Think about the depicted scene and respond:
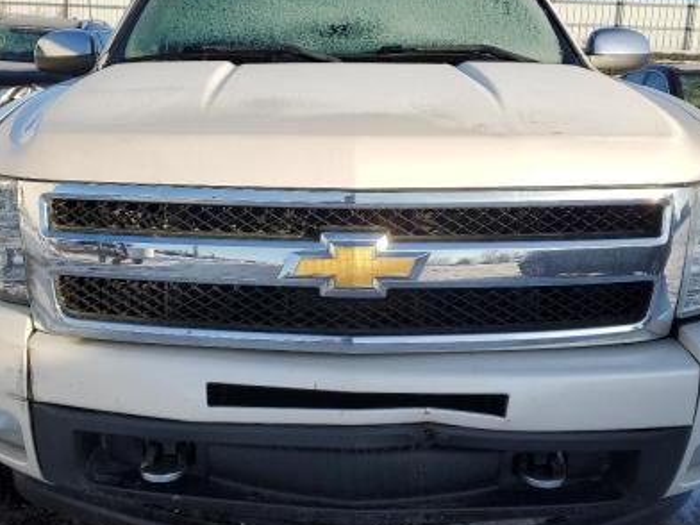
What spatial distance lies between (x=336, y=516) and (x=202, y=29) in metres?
2.01

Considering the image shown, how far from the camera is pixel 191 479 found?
2058 millimetres

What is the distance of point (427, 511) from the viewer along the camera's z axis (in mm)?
2030

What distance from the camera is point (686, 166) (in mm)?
2063

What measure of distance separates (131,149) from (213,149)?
7.7 inches

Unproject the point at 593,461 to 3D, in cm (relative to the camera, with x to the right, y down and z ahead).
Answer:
(60, 49, 213)

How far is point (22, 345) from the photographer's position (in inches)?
79.4

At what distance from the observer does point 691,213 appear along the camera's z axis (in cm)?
206

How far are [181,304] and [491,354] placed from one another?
746 mm

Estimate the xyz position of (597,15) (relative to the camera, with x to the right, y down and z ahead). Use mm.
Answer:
(11622, -11649, 40921)

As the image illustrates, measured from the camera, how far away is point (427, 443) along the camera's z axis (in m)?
1.99

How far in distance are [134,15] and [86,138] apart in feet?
5.47

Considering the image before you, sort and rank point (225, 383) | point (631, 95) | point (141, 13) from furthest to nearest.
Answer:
point (141, 13)
point (631, 95)
point (225, 383)

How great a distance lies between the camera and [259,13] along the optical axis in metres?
3.30

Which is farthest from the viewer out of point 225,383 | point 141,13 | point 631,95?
point 141,13

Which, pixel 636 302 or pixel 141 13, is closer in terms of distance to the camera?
pixel 636 302

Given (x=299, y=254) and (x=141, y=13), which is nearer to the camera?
(x=299, y=254)

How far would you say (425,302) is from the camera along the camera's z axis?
202 cm

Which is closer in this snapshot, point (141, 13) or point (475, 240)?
point (475, 240)

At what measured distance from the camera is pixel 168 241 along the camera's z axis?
6.42 feet

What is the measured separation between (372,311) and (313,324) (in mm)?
141

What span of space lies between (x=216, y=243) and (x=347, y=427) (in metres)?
0.52

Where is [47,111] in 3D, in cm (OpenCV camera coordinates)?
(-80, -40, 223)
